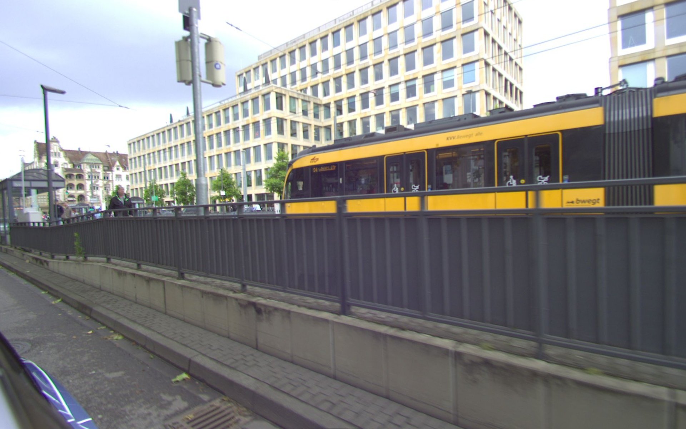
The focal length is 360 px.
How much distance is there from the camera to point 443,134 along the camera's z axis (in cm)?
1049

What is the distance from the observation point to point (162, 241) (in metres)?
4.95

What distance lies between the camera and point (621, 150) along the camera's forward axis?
7.91 meters

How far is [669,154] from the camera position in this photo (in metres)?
7.30

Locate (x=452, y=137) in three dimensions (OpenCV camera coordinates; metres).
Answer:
(3.33, -2.14, 10.28)

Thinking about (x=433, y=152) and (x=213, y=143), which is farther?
(x=213, y=143)

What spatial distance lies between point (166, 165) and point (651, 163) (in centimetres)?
8243

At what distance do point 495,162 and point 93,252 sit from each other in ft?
31.7

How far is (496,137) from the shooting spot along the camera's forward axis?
9.50 meters

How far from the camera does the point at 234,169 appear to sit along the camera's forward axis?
201 feet

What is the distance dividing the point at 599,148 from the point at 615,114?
0.82m

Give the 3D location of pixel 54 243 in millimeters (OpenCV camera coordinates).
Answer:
(-7198, 748, 9057)

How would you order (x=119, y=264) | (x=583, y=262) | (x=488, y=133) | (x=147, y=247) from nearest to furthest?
1. (x=583, y=262)
2. (x=147, y=247)
3. (x=119, y=264)
4. (x=488, y=133)

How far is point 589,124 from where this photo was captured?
8194mm

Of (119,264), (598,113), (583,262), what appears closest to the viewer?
(583,262)

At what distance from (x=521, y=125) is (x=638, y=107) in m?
2.29

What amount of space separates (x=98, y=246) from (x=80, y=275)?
2.81ft

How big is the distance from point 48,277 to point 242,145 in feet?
176

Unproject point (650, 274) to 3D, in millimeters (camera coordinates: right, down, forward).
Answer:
(1458, 278, 1661)

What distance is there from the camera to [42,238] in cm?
986

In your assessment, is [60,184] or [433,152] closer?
[433,152]

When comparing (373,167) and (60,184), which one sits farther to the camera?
(60,184)

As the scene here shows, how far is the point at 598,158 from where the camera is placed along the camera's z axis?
8.06m
